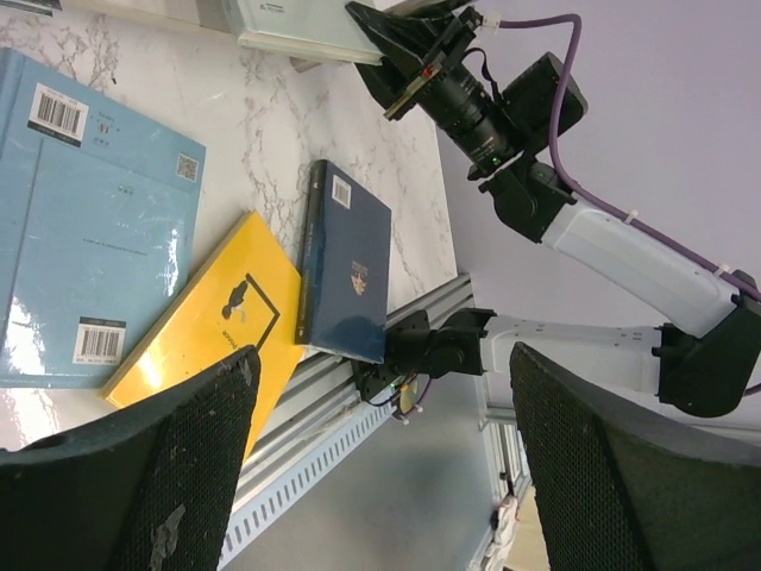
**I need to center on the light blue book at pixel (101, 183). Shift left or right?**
Left, I think.

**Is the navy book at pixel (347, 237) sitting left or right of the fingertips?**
Left, judging by the image.

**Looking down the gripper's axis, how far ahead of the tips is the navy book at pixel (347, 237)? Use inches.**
The navy book at pixel (347, 237) is 12.7 in ahead.

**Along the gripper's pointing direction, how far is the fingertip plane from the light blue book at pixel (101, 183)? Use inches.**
Estimated 7.7 in.

